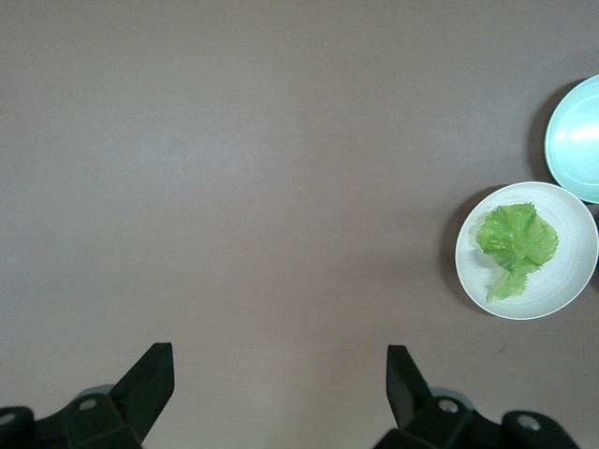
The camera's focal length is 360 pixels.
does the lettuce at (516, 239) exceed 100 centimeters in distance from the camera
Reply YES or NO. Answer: NO.
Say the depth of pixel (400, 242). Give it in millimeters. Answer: 608 millimeters.
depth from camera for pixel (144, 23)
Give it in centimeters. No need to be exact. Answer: 57 centimeters.
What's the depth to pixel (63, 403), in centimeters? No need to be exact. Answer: 67 centimeters.
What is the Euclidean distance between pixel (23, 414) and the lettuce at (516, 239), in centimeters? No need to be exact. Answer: 64 centimeters.
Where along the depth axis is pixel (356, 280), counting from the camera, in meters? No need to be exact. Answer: 0.62 meters.
